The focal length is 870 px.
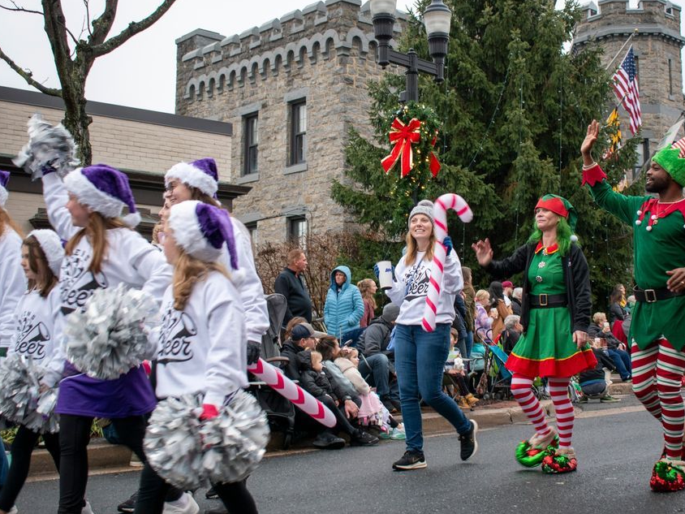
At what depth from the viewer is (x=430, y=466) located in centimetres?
710

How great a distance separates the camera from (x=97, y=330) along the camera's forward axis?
4222 mm

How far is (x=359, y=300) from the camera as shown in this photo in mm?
12444

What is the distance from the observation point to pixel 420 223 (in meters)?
7.15

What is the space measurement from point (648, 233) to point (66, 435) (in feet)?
13.7

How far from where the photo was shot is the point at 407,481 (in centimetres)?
638

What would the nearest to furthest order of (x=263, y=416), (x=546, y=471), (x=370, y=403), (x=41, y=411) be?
1. (x=263, y=416)
2. (x=41, y=411)
3. (x=546, y=471)
4. (x=370, y=403)

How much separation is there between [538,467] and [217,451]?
3.87m

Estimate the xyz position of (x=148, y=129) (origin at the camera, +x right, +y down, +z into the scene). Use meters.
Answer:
(-4.57, -2.99, 20.43)

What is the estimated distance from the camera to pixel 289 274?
37.2 ft

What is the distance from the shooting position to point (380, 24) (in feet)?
43.2

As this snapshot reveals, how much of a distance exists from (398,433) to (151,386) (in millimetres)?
5568

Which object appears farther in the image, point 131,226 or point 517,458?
point 517,458

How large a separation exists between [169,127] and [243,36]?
8944mm

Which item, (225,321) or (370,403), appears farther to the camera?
(370,403)

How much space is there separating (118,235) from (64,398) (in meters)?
0.95

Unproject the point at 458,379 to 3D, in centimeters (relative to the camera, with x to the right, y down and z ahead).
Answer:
(154, 163, 1153)

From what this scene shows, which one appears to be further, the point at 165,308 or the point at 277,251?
the point at 277,251

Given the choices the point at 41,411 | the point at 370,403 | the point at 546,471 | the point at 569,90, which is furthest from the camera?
the point at 569,90

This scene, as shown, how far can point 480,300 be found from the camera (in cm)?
1426

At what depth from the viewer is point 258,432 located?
376cm

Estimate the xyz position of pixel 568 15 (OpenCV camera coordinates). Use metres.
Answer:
(5.83, -6.24, 22.30)

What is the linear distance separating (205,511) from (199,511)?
7 cm
